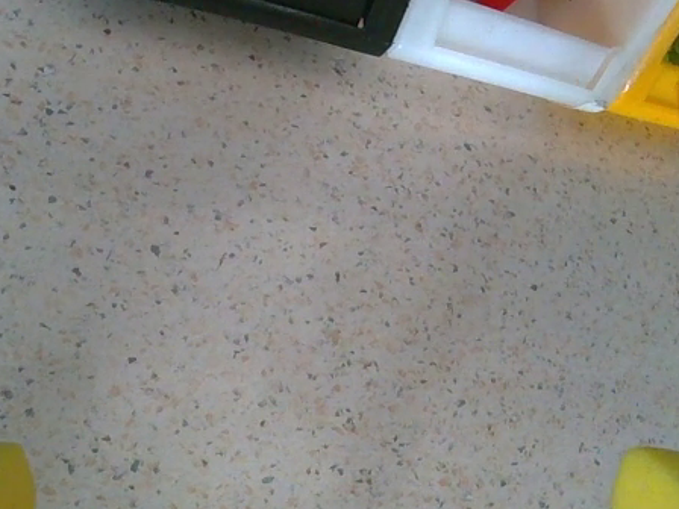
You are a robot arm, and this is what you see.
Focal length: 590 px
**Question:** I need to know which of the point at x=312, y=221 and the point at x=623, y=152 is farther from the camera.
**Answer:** The point at x=623, y=152

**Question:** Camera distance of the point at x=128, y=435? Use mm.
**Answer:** ~194 mm

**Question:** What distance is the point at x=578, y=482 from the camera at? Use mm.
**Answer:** ~274 mm

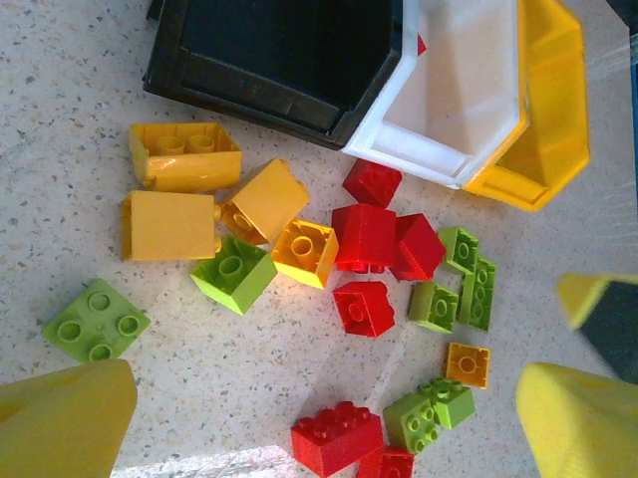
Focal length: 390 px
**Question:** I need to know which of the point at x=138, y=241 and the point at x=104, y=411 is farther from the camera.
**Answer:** The point at x=138, y=241

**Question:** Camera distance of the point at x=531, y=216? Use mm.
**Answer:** ~435 mm

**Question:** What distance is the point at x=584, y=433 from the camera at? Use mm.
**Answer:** ~70 mm

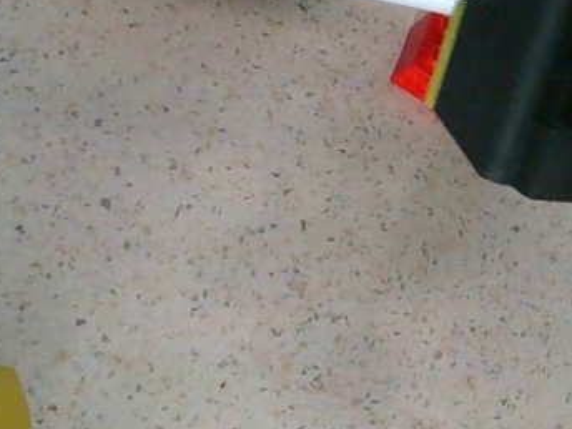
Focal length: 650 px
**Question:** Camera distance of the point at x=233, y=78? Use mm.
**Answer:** ~251 mm

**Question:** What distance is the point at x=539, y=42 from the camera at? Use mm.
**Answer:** ~162 mm

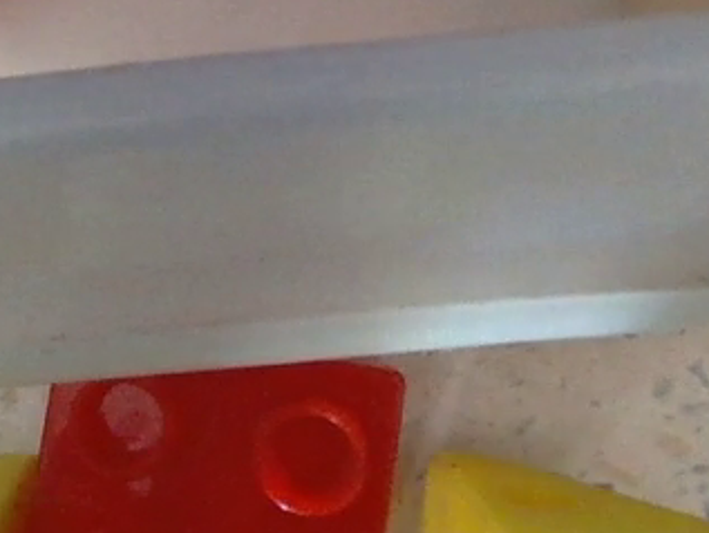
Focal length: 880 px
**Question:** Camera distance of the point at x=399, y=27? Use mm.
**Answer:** ~98 mm

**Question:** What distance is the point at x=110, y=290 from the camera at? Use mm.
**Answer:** ~60 mm

